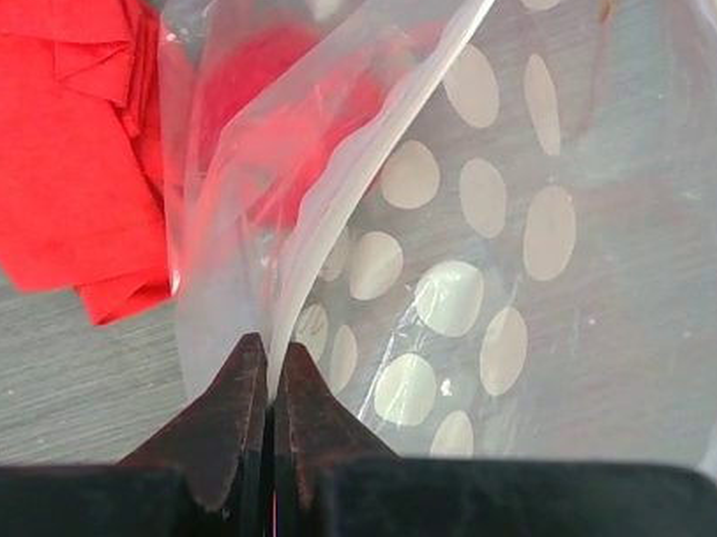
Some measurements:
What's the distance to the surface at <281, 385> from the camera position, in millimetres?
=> Its depth is about 113 mm.
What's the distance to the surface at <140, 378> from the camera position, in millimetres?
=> Its depth is about 344 mm.
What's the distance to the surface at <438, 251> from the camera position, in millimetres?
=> Its depth is about 335 mm.
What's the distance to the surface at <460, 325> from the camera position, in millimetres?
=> Its depth is about 345 mm.
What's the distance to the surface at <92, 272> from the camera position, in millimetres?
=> Its depth is about 313 mm.
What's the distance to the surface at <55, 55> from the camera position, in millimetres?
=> Its depth is about 289 mm.
